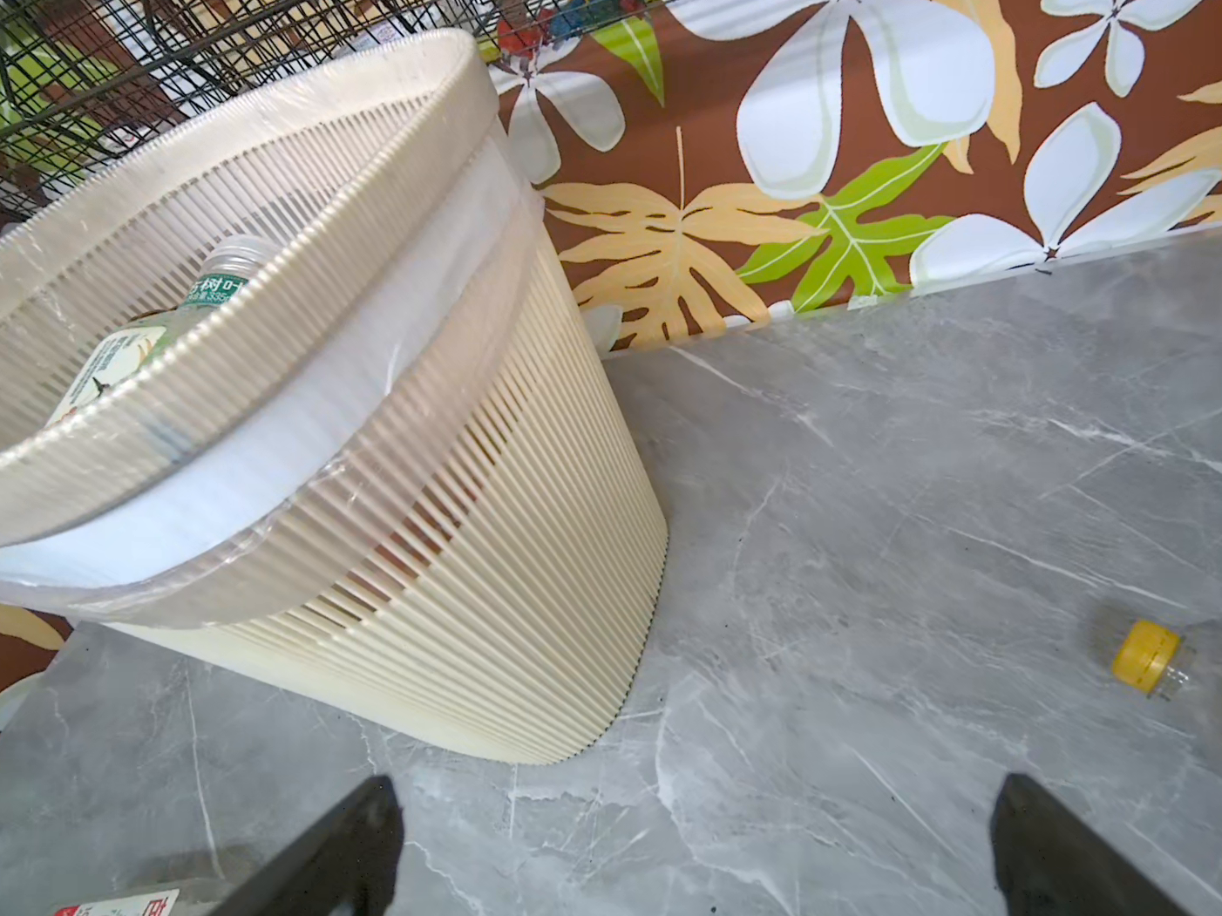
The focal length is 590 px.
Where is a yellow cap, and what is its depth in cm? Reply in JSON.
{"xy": [1147, 648], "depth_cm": 27.0}
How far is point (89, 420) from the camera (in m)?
0.127
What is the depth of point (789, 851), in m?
0.303
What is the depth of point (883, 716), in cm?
32.6
